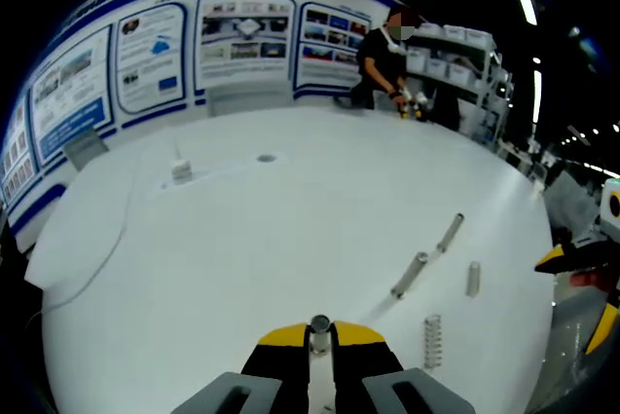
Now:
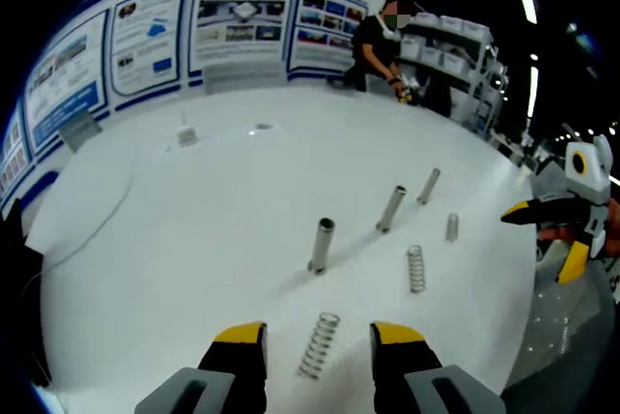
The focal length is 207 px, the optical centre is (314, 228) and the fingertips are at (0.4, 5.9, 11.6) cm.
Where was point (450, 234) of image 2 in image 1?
[471, 288]
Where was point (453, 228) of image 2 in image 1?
[474, 281]
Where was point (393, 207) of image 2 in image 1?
[413, 274]
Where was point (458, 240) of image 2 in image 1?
[479, 293]
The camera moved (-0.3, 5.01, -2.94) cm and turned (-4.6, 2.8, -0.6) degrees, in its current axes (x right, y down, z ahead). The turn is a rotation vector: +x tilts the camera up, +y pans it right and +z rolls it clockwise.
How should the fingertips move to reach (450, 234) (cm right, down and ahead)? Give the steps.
In image 1: (471, 288)
Lens distortion: too large to triangulate
Depth ≈ 23.4 cm
Right of the camera ≈ 18.1 cm
Down from the camera ≈ 0.8 cm
From the fingertips = (right, down, depth) − fingertips = (18.1, 0.8, 23.4) − (0.4, 5.9, 11.6) = (17.7, -5.1, 11.8) cm
Would closing now pinch that exact spot? no
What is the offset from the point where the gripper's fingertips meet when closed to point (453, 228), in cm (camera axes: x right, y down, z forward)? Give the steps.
In image 1: (474, 281)
Lens distortion: too large to triangulate
Depth ≈ 23.9 cm
Right of the camera ≈ 19.0 cm
Down from the camera ≈ 0.1 cm
From the fingertips = (right, down, depth) − fingertips = (19.0, 0.1, 23.9) − (0.4, 5.9, 11.6) = (18.6, -5.8, 12.3) cm
Would closing now pinch that exact spot? no
